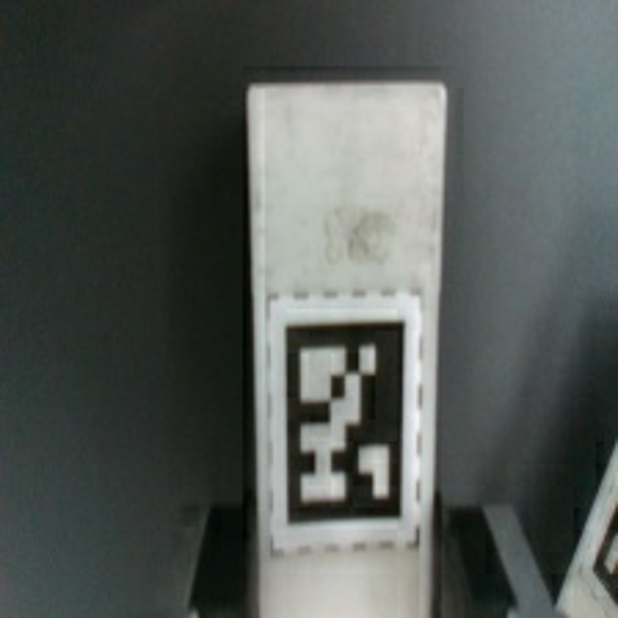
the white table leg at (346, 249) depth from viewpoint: 6.2 centimeters
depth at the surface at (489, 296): 10.2 centimeters
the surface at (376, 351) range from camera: 6.4 centimeters
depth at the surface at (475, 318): 10.3 centimeters
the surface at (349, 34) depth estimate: 9.3 centimeters
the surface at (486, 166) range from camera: 9.9 centimeters
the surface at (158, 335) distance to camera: 9.9 centimeters
